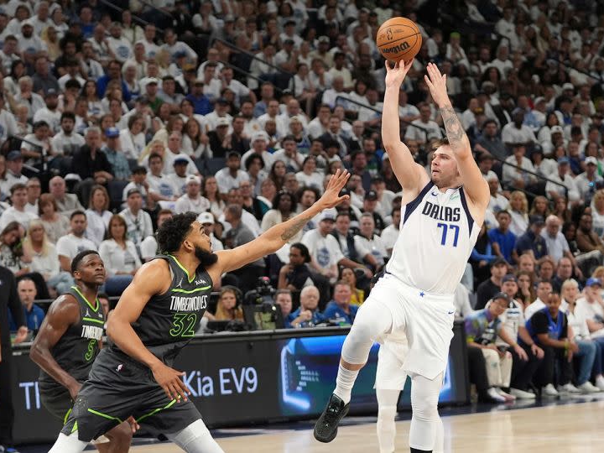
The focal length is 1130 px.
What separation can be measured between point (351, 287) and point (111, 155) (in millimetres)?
3965

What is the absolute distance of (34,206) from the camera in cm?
1426

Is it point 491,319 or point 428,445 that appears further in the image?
point 491,319

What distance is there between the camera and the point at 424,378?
23.3 ft

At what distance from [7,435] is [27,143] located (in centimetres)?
603

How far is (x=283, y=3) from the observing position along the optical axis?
2192 cm

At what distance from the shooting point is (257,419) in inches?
486

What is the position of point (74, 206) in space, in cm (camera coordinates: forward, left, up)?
(1474, 297, 26)

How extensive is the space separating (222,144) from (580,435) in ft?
26.8

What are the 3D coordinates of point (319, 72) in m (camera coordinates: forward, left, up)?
(20.54, -0.31, 2.79)

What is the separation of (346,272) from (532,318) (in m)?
2.79

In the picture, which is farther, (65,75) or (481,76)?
(481,76)

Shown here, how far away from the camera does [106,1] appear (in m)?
19.9

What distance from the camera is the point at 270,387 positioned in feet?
41.0

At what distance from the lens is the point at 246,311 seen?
1280 cm

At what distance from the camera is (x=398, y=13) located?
24.2m

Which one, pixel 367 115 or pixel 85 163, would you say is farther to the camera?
pixel 367 115

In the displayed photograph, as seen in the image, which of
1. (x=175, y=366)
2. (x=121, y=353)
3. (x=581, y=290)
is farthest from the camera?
(x=581, y=290)

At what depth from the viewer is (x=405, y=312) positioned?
712 cm

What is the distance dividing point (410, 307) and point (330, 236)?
27.2 feet

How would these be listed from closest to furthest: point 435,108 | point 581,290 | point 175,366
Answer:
point 175,366
point 581,290
point 435,108

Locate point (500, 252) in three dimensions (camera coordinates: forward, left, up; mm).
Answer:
(17324, -3017, -389)

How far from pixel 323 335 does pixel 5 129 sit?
5.78 metres
